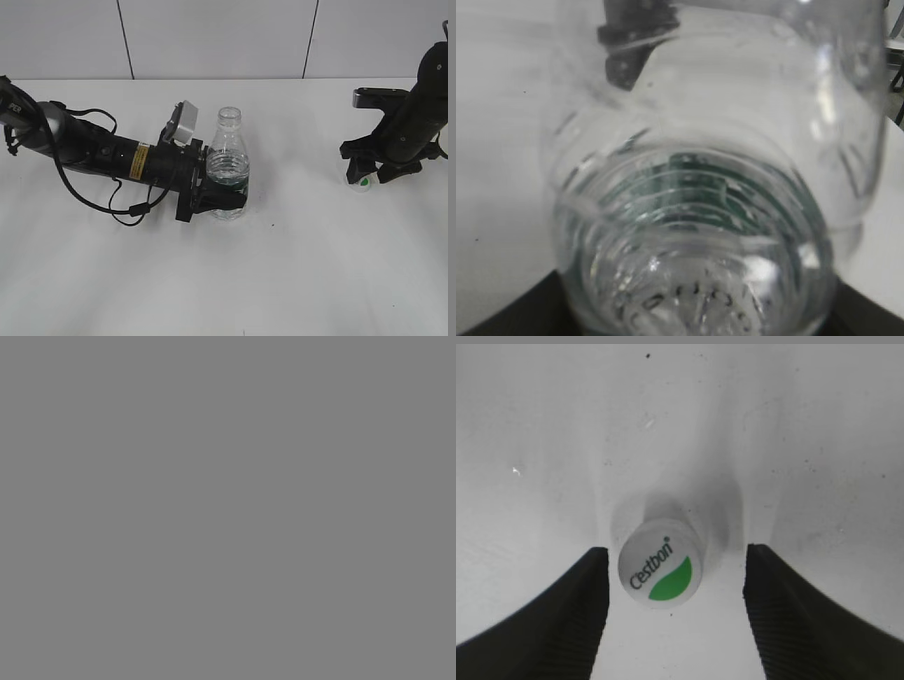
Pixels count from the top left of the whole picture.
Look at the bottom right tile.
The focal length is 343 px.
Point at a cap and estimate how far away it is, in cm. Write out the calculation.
Position in the image: (659, 572)
Opposite edges: (630, 595), (694, 531)
Apparent size = √((694 − 630)² + (595 − 531)²) = 91 px
True size ≈ 3.2 cm
Distance = focal length × true size / apparent size = 343 × 3.2 / 91 = 12.1 cm
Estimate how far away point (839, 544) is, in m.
0.121
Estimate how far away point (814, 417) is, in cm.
11.3
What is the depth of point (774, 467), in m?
0.118
